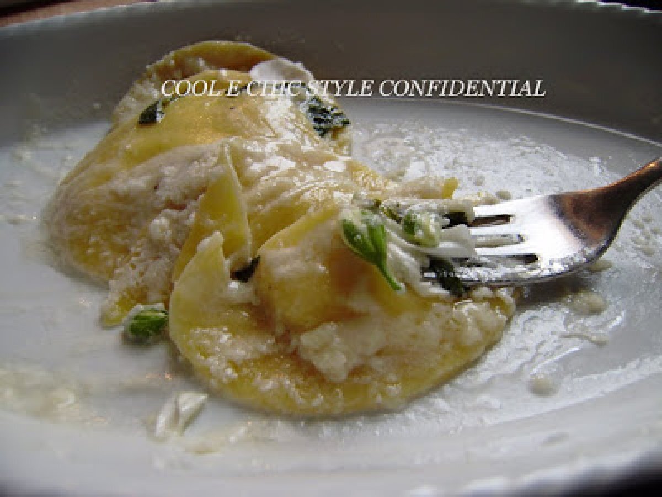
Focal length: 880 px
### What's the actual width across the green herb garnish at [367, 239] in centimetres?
1.1

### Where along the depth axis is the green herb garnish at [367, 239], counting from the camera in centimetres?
25.2

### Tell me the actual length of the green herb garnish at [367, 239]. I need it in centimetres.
2.8

